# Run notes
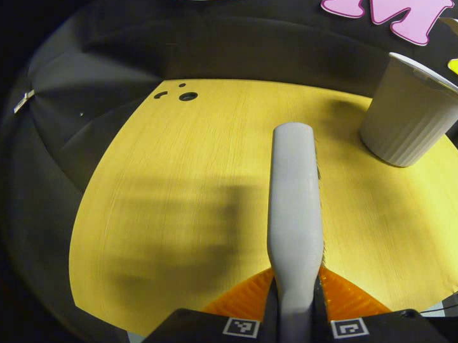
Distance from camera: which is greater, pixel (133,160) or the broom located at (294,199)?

pixel (133,160)

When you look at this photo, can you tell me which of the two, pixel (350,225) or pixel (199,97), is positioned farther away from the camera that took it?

pixel (199,97)

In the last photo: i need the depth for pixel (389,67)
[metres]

0.261

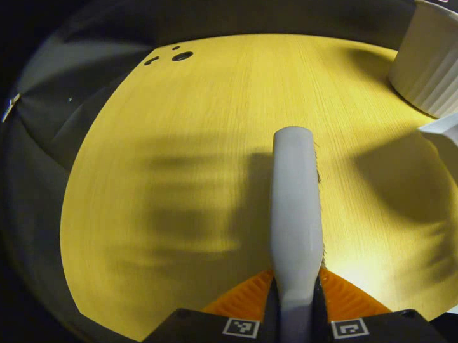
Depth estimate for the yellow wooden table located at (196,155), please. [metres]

0.251

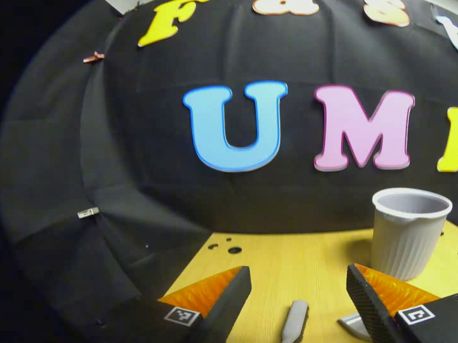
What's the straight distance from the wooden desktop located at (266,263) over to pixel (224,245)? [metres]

0.217

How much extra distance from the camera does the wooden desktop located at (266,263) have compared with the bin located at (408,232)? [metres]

0.308

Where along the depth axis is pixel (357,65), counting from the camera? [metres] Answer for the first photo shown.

0.485

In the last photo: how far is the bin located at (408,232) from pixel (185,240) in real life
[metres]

0.838

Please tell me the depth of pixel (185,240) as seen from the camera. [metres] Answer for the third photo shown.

0.858

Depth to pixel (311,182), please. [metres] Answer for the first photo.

0.118

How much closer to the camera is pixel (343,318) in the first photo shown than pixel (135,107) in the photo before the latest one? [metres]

0.278

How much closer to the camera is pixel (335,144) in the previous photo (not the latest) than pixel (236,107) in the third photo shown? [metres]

0.470

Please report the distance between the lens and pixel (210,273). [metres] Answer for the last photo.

0.593

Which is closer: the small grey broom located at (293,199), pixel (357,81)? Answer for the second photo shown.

small grey broom located at (293,199)

